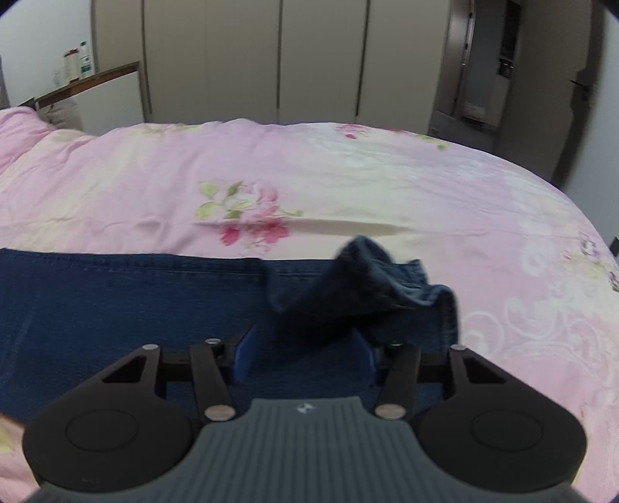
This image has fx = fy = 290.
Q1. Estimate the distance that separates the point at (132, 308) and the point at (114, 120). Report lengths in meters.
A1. 1.589

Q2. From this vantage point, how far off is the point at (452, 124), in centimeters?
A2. 311.0

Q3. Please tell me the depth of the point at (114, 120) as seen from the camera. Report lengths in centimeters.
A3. 121.2

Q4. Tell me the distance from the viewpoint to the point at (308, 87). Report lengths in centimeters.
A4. 135.7

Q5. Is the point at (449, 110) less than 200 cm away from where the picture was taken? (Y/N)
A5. N

